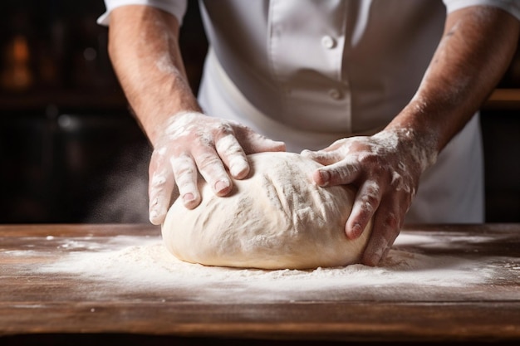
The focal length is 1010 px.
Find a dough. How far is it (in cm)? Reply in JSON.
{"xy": [267, 220], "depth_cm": 135.3}
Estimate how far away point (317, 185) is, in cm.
139.1
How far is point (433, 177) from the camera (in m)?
1.968
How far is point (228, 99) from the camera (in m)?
2.012
